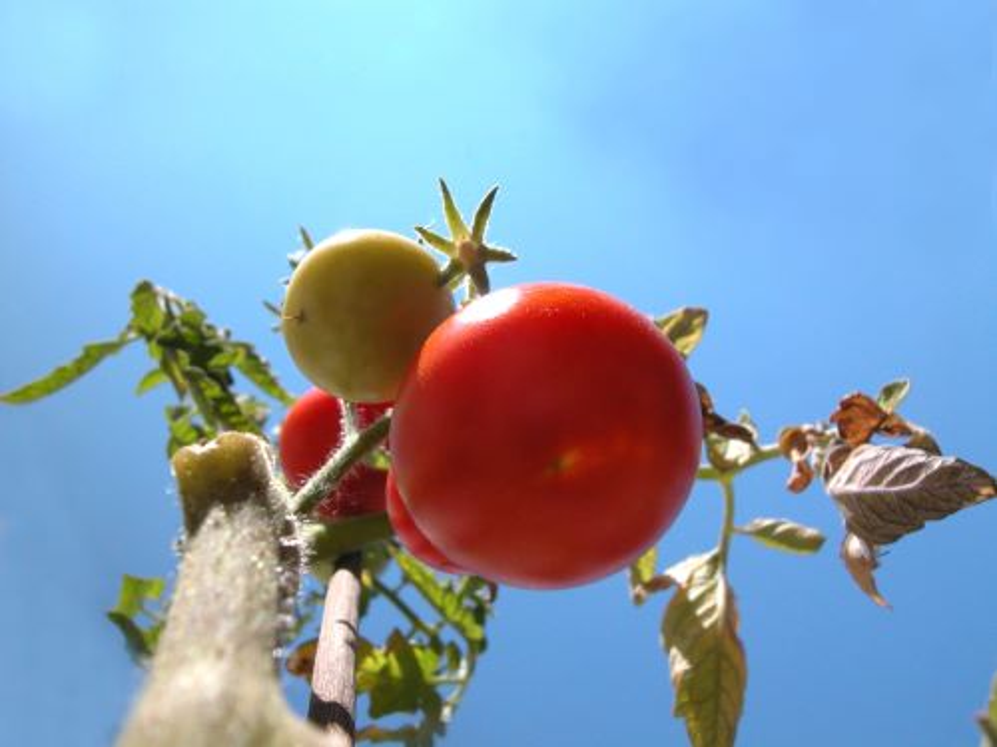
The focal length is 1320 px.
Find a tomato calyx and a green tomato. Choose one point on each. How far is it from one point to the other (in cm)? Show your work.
Tomato calyx: pixel (465, 244), depth ≈ 24.3 cm
Green tomato: pixel (361, 313), depth ≈ 23.3 cm
Offset in the image plane ≈ 2.2 cm
Depth offset = 24.3 - 23.3 = 1.0 cm
Straight-line distance = √(offset in the image plane² + depth offset²) = √(2.2² + 1.0²) = 2.4 cm
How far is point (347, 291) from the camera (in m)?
0.234
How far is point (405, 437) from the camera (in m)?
0.209
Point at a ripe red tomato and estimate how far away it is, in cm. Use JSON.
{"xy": [547, 435], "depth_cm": 19.8}
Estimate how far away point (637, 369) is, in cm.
20.4
